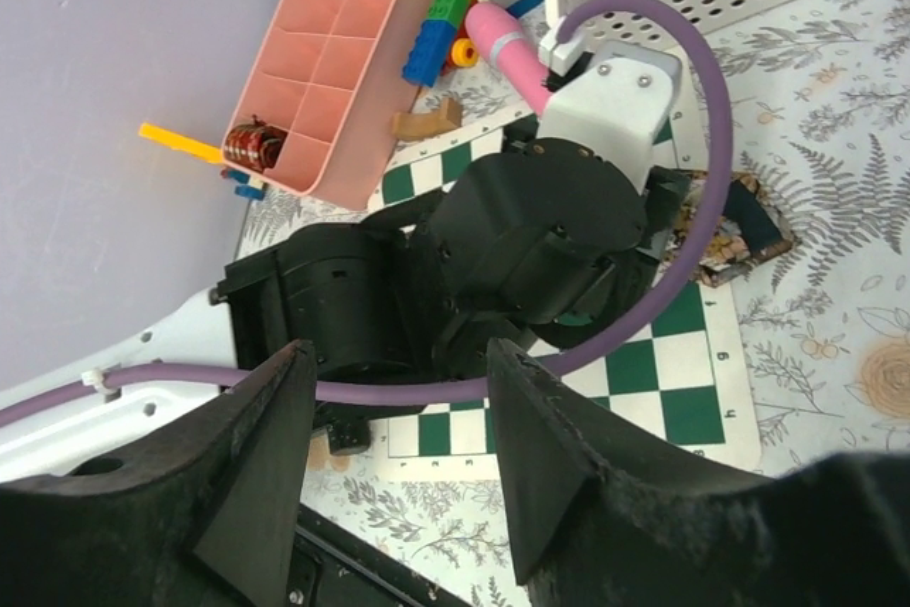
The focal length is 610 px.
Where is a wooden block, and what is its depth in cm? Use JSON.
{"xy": [416, 126], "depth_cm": 64.0}
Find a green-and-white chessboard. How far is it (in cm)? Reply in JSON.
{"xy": [670, 381], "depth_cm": 42.0}
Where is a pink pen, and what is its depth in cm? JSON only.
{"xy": [496, 33], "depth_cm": 56.1}
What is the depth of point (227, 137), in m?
0.752
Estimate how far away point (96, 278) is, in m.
0.809
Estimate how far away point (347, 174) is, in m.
0.641
